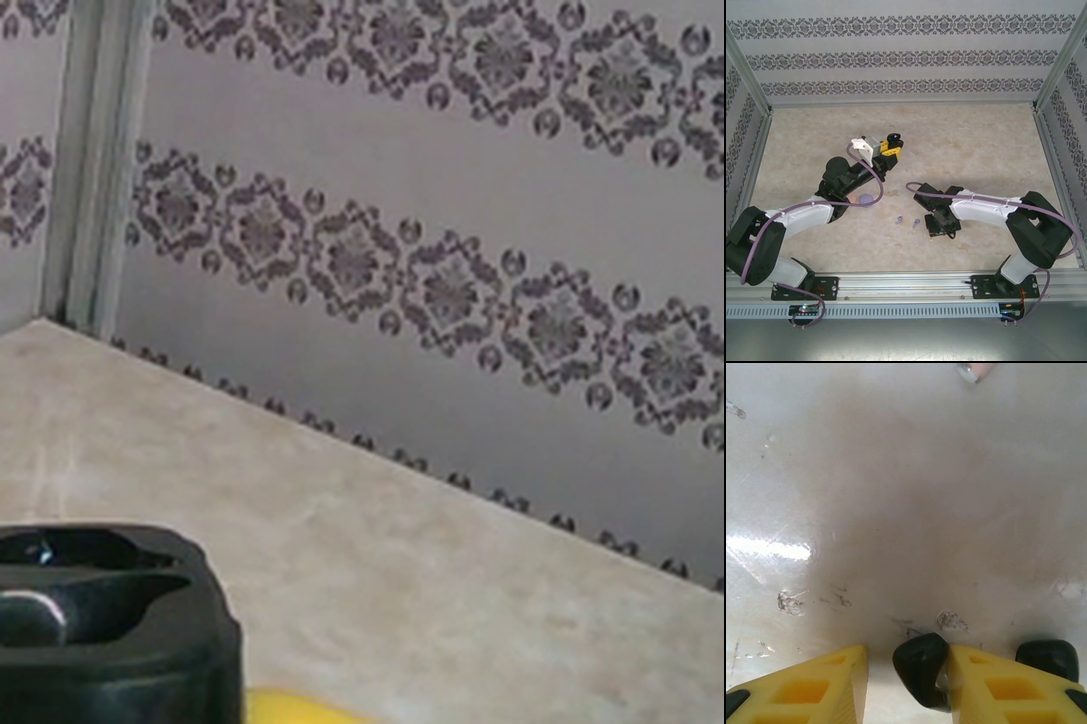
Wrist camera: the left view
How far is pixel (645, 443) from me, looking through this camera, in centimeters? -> 76
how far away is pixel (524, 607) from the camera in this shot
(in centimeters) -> 64
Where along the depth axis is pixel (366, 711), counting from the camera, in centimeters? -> 54
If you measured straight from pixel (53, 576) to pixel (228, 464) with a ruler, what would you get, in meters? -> 0.62
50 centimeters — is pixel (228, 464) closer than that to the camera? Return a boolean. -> False
